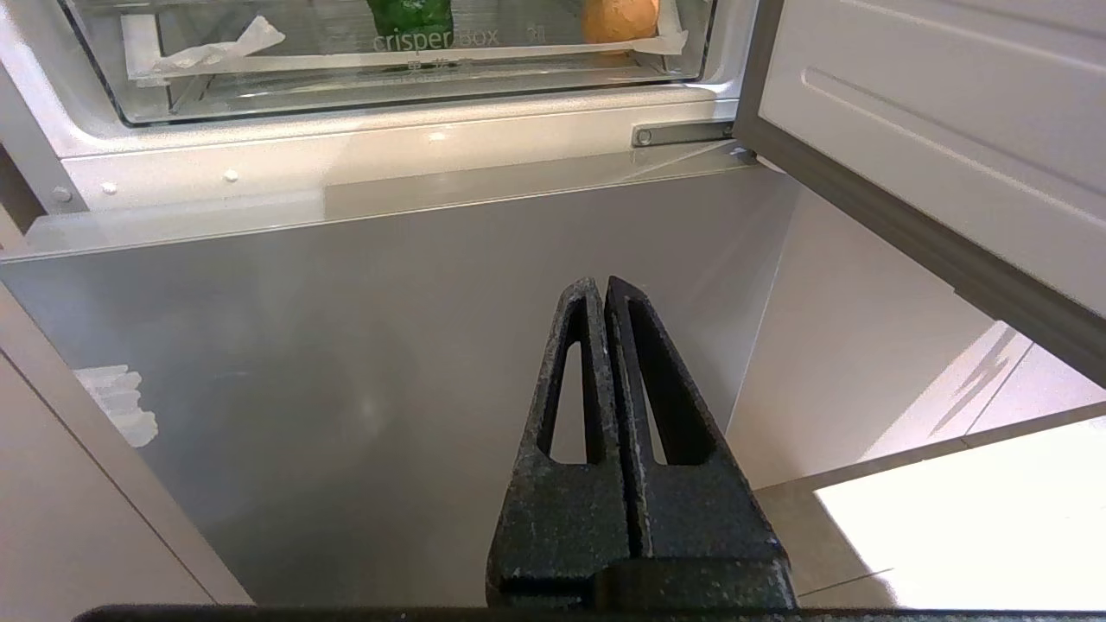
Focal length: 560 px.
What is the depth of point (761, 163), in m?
0.46
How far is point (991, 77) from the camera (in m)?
0.26
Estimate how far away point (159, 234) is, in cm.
37.2
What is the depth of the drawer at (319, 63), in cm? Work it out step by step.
Physical span ≈ 44.8 cm
Edges: (92, 63), (706, 63)
Span in pixels = 706 - 92 = 614 px
Distance from the camera = focal length · physical span / span in pixels = 560 · 44.8 / 614 = 40.9 cm
